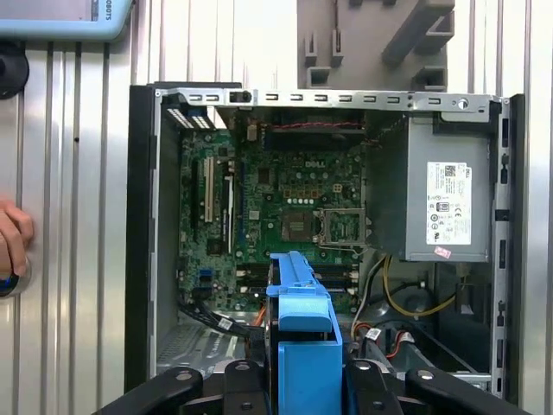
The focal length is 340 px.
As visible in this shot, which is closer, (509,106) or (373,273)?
(509,106)

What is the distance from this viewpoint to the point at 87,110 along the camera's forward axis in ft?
1.587

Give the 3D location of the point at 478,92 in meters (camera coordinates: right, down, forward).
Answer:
(0.288, -0.170, 0.481)

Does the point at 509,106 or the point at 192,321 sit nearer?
the point at 509,106

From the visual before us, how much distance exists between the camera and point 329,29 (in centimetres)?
47.4

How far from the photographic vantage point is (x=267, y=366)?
12.4 cm

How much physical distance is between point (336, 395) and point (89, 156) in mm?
487

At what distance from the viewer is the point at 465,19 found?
48.2 cm

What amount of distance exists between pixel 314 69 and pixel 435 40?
0.548 feet

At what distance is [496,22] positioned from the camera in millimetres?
482

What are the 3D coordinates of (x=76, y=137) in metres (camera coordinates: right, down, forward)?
(-0.284, -0.108, 0.485)

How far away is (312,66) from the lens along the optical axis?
47.3 centimetres

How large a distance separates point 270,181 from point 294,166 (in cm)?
3.9

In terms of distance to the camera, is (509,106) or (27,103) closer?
(509,106)

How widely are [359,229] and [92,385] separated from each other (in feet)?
1.421

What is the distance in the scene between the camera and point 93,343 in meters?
0.482

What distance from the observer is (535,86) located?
1.576 feet

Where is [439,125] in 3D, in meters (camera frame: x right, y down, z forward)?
(0.152, -0.080, 0.315)

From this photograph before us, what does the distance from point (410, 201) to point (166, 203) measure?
0.884ft

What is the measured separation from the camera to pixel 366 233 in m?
0.436

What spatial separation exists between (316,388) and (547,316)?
0.530 meters
